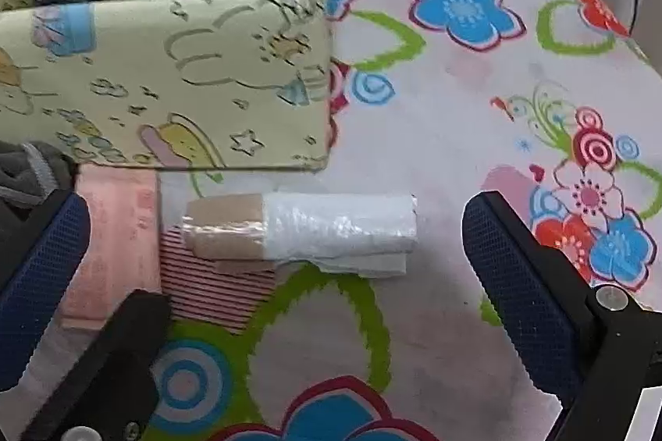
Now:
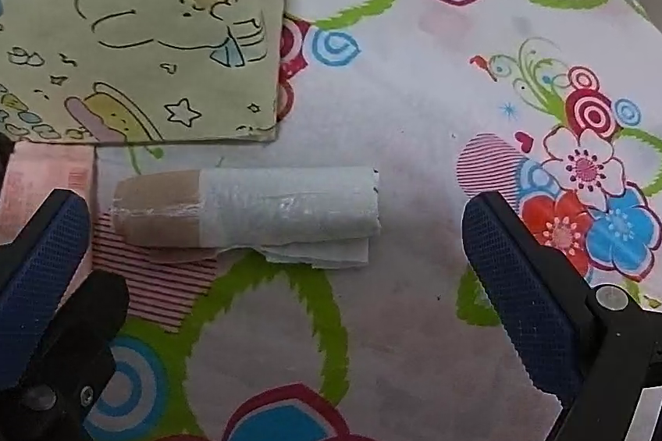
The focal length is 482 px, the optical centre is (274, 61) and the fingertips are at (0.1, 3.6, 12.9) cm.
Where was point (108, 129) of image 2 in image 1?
[175, 156]
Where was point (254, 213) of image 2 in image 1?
[311, 231]
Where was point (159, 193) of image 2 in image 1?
[226, 213]
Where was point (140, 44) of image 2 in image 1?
[219, 83]
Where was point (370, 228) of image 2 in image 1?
[409, 244]
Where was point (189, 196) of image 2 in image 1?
[253, 216]
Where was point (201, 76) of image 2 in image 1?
[267, 111]
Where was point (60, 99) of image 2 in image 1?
[135, 127]
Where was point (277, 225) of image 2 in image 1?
[331, 241]
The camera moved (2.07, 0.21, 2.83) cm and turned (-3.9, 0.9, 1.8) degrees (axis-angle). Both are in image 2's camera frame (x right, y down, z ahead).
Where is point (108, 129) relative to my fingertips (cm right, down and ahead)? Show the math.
In image 1: (175, 156)
Lens distortion: too large to triangulate
Estimated depth ≈ 19.1 cm
Right of the camera ≈ -6.9 cm
Down from the camera ≈ 2.8 cm
Offset = (right, down, depth) − fingertips = (-6.9, 2.8, 19.1) − (0.1, 3.6, 12.9) = (-7.0, -0.8, 6.2) cm
Between the fingers? no
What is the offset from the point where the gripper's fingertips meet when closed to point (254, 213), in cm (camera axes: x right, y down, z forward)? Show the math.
In image 1: (311, 231)
Lens distortion: too large to triangulate
Estimated depth ≈ 15.8 cm
Right of the camera ≈ -0.7 cm
Down from the camera ≈ 5.2 cm
Offset = (right, down, depth) − fingertips = (-0.7, 5.2, 15.8) − (0.1, 3.6, 12.9) = (-0.8, 1.6, 2.9) cm
Between the fingers? no
